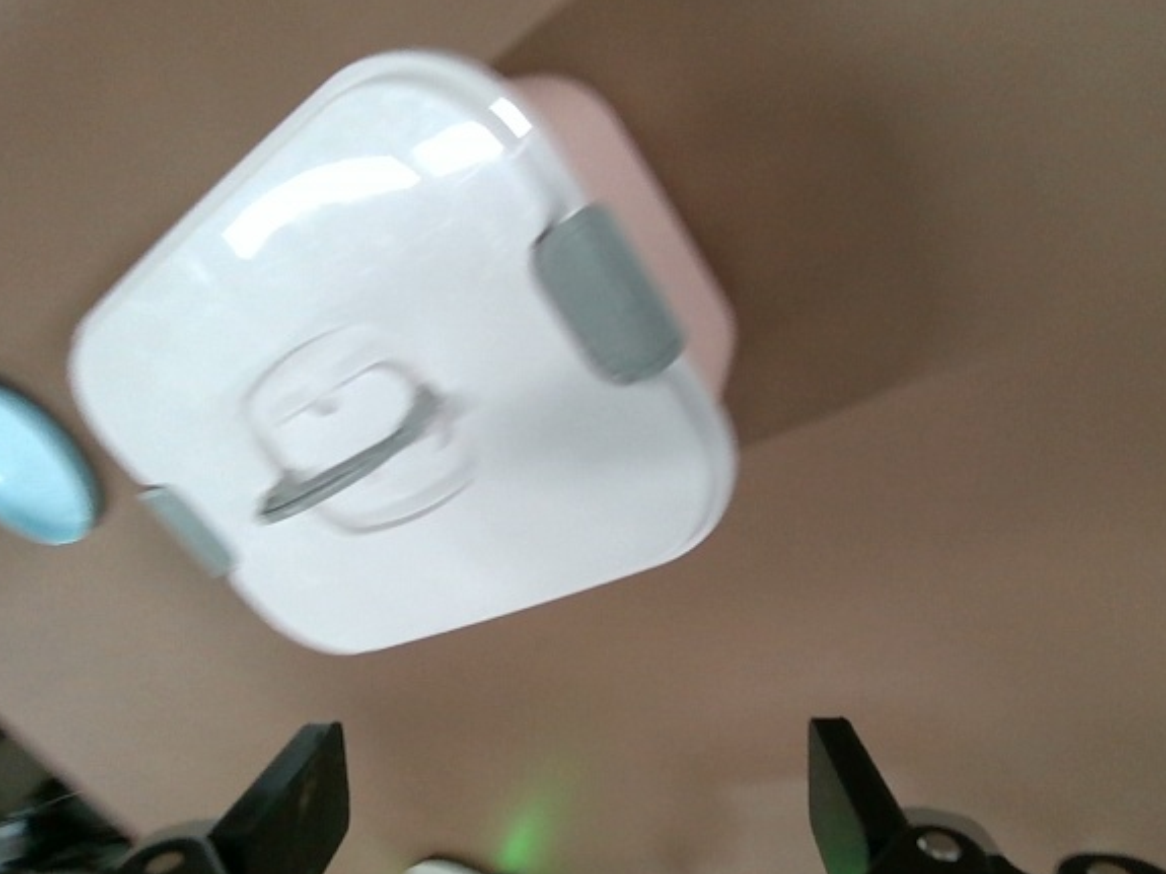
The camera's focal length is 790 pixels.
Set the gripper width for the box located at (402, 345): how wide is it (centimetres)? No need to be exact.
Approximately 23 cm.

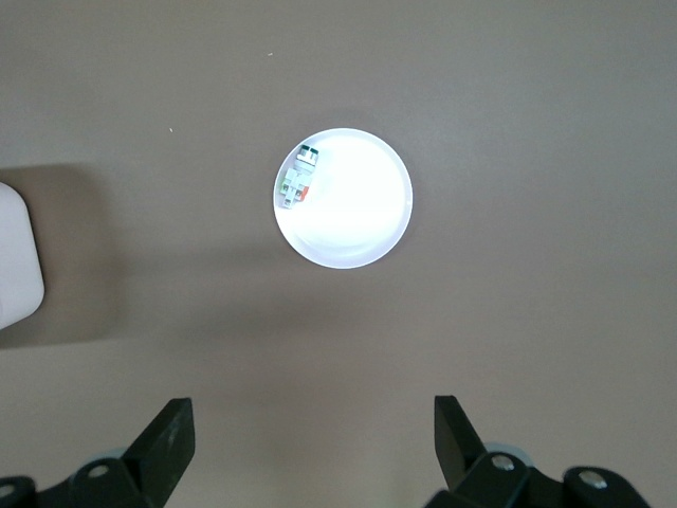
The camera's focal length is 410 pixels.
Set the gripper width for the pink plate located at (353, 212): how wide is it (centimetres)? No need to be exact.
Approximately 19 cm.

